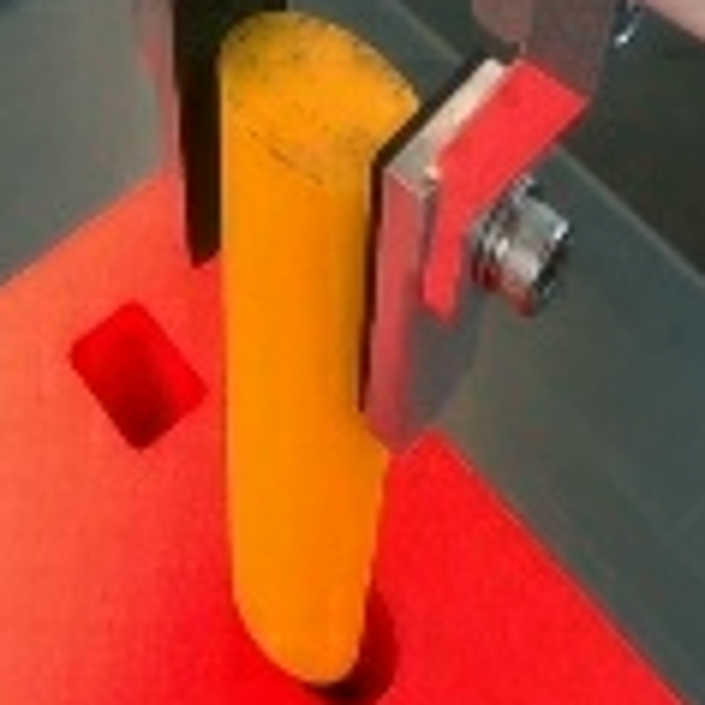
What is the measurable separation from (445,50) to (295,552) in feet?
0.848

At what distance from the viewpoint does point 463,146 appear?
0.112 metres

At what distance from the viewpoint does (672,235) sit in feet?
1.129

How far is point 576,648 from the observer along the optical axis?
0.690ft

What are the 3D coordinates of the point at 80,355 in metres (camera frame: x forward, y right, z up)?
(0.252, -0.075, -0.001)

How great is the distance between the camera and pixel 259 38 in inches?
5.32

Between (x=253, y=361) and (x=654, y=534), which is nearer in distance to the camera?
(x=253, y=361)

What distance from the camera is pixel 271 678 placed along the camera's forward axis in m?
0.203

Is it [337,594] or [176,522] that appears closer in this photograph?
[337,594]

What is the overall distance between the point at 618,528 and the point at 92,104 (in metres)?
0.235

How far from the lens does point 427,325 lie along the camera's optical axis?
127mm

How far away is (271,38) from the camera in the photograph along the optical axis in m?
0.135

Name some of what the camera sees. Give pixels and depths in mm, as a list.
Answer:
- peg [301,355]: 142 mm

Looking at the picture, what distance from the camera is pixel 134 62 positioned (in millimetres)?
389

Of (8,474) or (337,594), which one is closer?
(337,594)

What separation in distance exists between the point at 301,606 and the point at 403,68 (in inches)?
9.51

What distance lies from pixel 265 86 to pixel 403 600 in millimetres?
113

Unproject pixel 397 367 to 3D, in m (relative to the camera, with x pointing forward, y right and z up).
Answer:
(0.129, 0.006, -0.002)
